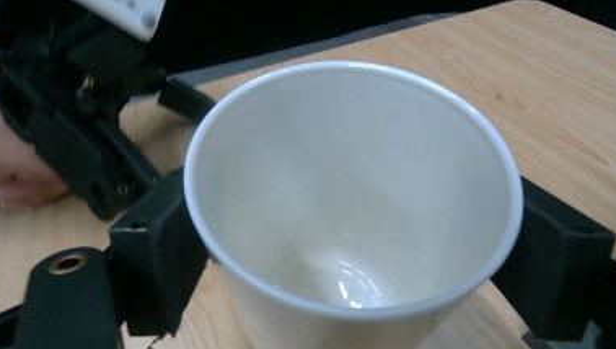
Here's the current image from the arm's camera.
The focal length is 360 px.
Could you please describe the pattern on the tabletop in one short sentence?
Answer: The tabletop has a light brown wood-grain pattern.
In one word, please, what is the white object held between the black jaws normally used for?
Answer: Drinking
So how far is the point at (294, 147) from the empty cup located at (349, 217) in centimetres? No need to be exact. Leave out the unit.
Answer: 5
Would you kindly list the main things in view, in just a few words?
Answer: White cup, black gripper parts, table, part of a hand
